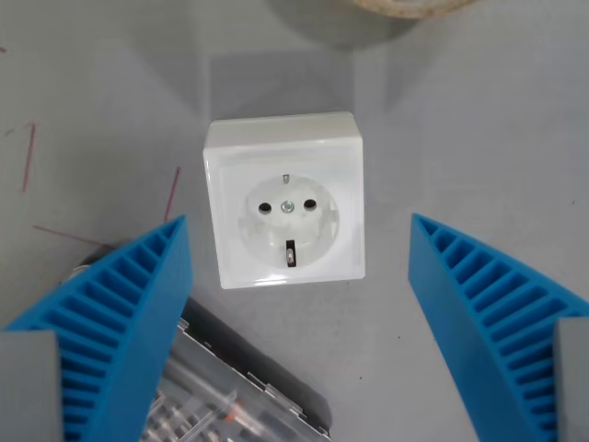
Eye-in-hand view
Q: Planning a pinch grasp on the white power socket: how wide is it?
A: Approximately 5.9 centimetres.
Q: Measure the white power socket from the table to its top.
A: I'd say 5.0 centimetres.
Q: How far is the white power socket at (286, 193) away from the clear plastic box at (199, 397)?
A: My estimate is 12.7 centimetres.
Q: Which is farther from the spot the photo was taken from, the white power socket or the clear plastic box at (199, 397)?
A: Looks like the clear plastic box.
